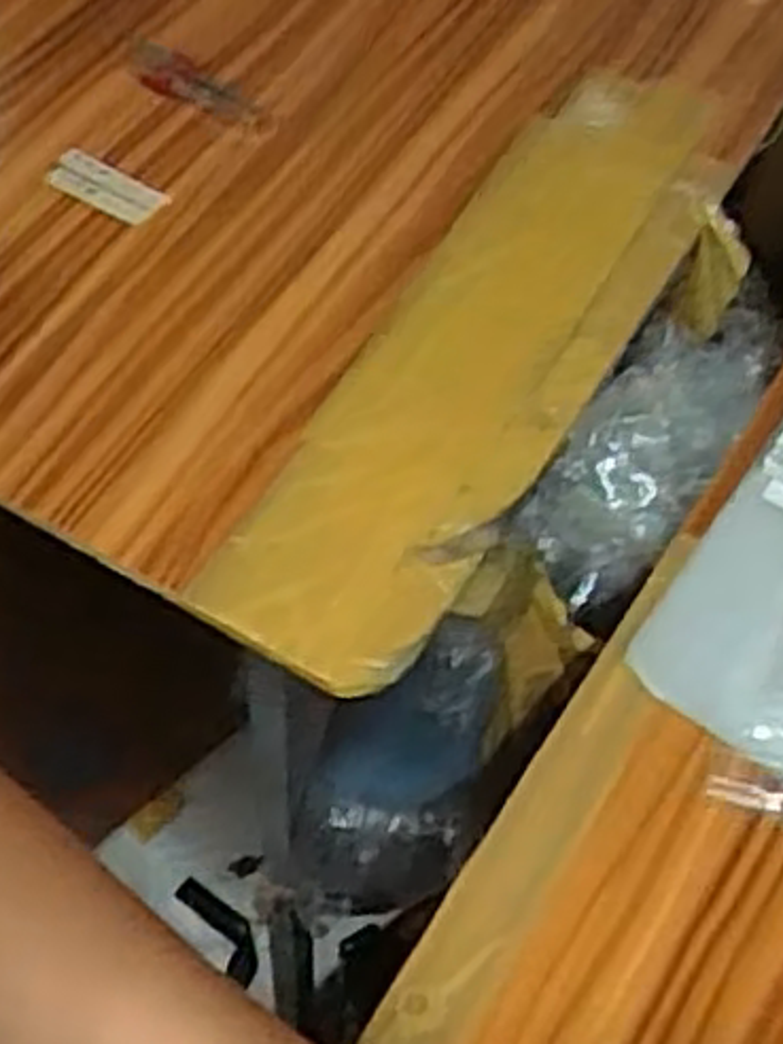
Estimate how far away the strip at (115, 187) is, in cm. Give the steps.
Opposite edges: (55, 161), (157, 213)
True span ≈ 5.7 cm
Span in pixels = √((157 − 55)² + (213 − 161)²) = 114 px
Focal length ≈ 1380 px
Distance from the camera = focal length × true span / span in pixels = 1380 × 5.7 / 114 = 69.0 cm
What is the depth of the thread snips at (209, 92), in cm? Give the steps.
Opposite edges: (130, 61), (271, 120)
True span ≈ 8.1 cm
Span in pixels = √((271 − 130)² + (120 − 61)²) = 153 px
Distance from the camera = focal length × true span / span in pixels = 1380 × 8.1 / 153 = 73.1 cm
